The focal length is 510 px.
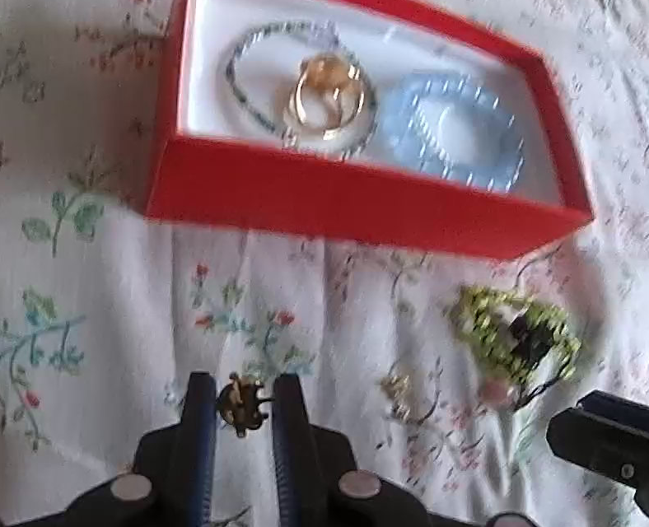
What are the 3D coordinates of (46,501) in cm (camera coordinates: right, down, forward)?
(-8.3, 7.4, 12.7)

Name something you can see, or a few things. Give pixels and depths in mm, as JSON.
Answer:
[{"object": "small dark-and-gold earring", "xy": [241, 407], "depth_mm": 116}]

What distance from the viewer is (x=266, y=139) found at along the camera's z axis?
16.2 cm

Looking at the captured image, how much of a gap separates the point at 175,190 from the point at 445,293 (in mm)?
124

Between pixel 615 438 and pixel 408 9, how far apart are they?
0.18 m

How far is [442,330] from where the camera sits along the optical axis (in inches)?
8.27

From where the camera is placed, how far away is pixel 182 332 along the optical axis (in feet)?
0.54

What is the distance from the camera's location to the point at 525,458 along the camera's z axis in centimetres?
20.8

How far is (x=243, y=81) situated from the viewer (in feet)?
0.55

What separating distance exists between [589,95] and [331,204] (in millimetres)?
269

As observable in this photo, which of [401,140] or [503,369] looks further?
[503,369]

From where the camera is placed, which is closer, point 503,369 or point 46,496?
point 46,496

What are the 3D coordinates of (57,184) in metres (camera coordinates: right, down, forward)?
(-0.092, -0.028, 0.157)

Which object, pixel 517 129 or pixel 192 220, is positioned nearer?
pixel 192 220

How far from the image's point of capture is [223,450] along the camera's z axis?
15.8cm

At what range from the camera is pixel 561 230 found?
20.8cm

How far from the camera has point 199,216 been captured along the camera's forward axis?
17.4 cm

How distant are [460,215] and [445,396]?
0.07 metres
